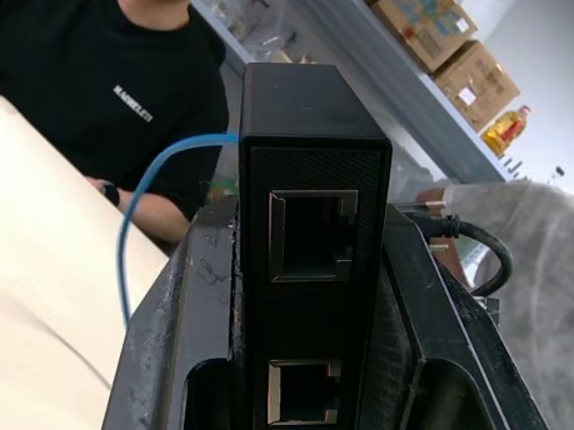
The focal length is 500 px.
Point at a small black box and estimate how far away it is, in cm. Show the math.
Location: (315, 154)
Edge pixels: (240, 258), (378, 258)
Size in the image = 378 − 240 = 138 px
Real size ≈ 2.0 cm
Distance from the camera = focal length × real size / size in the image = 500 × 2.0 / 138 = 7.2 cm
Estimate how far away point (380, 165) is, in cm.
6.7
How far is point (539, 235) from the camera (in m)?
0.96
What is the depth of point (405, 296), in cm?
6.5
